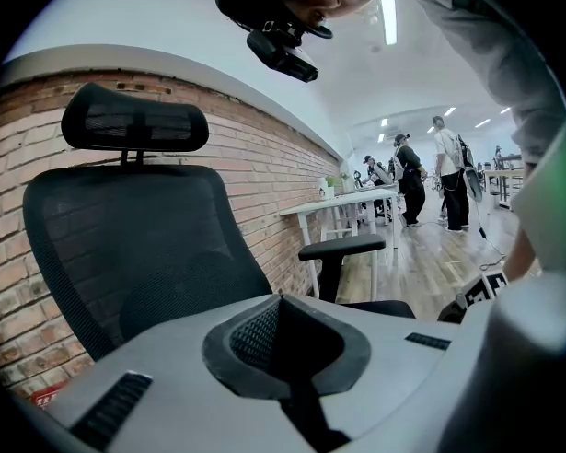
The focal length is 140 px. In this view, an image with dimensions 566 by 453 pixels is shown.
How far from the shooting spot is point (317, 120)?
5.235 ft

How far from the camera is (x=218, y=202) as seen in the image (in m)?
0.445

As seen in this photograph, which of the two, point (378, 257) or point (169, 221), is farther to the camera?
point (378, 257)

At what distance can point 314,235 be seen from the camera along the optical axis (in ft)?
4.386

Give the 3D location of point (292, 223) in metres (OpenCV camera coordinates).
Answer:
(0.071, -0.025, 1.047)

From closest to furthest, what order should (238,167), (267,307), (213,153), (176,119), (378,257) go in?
(267,307) < (176,119) < (213,153) < (238,167) < (378,257)

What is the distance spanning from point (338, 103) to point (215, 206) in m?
4.267

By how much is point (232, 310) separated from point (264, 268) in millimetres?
702

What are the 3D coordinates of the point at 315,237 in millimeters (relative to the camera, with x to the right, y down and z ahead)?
(322, 106, 1344)

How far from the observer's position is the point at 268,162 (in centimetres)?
88.2

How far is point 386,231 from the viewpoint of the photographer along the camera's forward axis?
212.3 centimetres

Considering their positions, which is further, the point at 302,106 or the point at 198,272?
the point at 302,106

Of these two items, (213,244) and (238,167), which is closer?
(213,244)

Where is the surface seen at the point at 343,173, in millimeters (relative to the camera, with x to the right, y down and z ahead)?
(1327, -1160, 2747)

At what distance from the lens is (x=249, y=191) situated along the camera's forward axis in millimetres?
719

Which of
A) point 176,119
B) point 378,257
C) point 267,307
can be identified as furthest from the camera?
point 378,257

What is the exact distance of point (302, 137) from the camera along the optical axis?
1480 millimetres

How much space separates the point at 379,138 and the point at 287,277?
16.675ft

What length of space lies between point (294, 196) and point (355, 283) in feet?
3.231

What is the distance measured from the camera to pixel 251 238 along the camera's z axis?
2.297 feet

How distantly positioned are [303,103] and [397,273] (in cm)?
202.1

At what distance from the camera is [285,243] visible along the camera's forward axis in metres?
0.945

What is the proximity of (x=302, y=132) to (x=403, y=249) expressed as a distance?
1.861 meters
